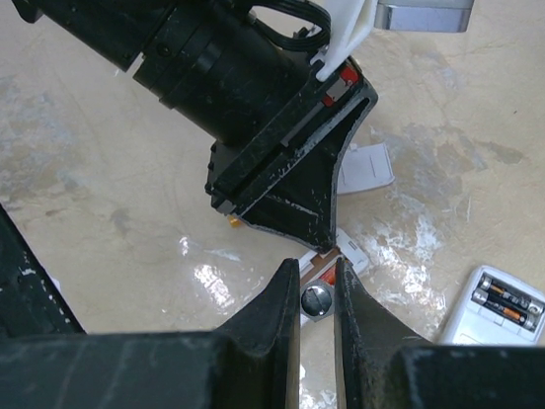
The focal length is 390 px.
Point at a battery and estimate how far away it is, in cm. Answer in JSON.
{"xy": [488, 299], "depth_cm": 26.0}
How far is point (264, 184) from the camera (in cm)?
19.8
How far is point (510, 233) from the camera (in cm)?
28.1
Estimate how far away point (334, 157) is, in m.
0.202
